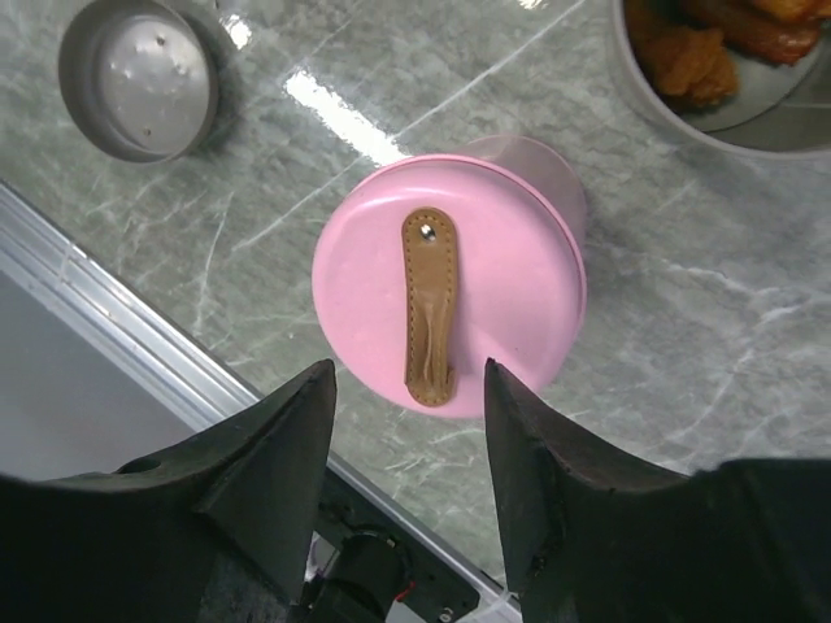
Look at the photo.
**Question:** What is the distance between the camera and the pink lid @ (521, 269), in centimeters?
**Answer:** 17.7 centimeters.

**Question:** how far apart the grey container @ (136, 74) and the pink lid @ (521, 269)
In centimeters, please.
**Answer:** 35.1 centimeters.

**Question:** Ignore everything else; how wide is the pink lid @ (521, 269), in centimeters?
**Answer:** 10.3 centimeters.

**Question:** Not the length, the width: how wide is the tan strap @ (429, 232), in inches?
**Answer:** 0.7 inches.

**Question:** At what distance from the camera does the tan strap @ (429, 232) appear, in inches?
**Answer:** 7.1 inches.

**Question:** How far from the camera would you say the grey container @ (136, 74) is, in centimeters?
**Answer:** 37.1 centimeters.

